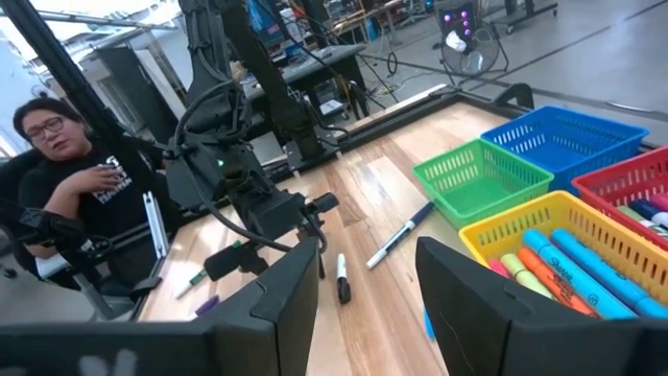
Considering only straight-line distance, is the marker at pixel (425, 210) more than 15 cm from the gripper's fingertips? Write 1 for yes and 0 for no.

1

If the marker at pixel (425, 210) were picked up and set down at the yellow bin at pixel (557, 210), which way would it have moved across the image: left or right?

Right

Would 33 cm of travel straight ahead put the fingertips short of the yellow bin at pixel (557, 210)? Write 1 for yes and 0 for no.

0

